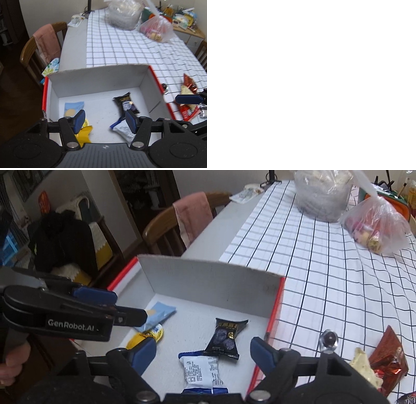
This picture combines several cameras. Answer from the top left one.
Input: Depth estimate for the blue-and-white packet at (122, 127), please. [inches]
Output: 10.3 inches.
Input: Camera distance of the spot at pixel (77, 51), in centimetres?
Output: 47.0 centimetres.
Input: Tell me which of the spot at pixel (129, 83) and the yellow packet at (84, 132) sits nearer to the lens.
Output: The yellow packet at (84, 132).
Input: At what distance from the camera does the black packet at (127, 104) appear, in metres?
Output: 0.298 metres.
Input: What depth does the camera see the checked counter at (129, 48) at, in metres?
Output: 0.502 metres.
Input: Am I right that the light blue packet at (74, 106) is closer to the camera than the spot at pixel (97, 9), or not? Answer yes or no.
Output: Yes.
